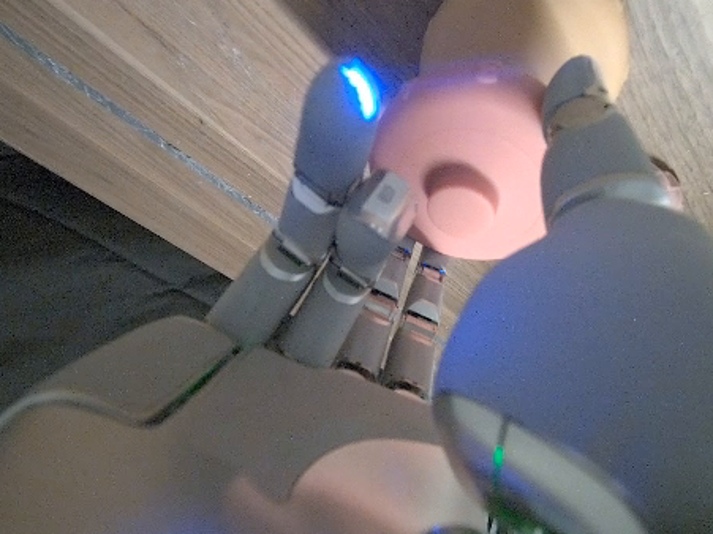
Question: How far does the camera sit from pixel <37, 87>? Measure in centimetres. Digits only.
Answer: 35.5

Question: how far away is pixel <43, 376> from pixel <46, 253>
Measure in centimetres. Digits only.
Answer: 15.3

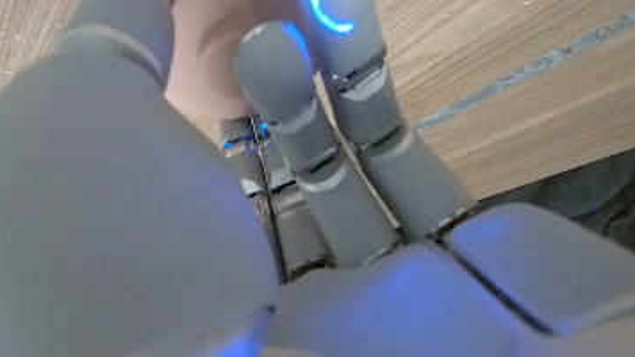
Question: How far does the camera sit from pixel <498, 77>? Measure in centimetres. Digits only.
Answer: 35.4

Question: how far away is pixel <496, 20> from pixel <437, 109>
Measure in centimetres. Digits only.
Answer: 10.3

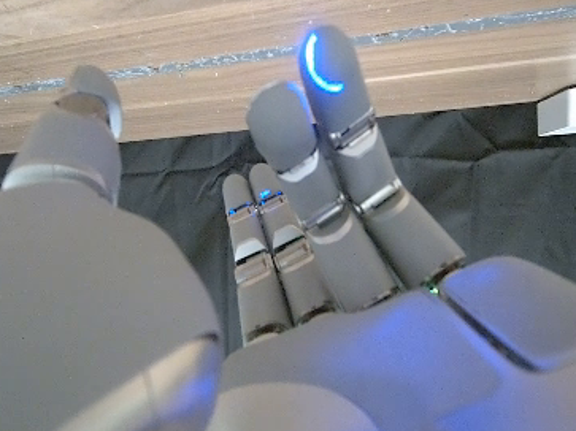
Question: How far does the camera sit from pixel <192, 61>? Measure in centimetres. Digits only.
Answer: 30.6

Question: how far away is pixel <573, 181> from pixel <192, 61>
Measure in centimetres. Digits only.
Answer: 56.3

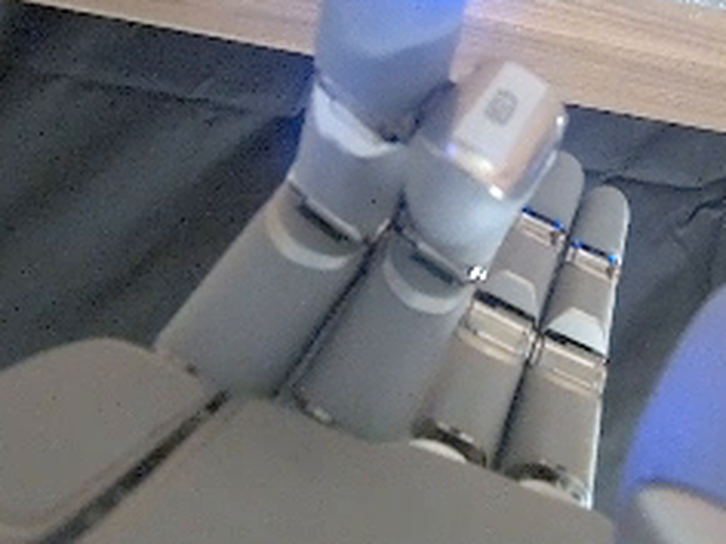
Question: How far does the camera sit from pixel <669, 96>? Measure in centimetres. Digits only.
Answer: 52.0

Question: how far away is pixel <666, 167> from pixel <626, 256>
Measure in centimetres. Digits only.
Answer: 8.8

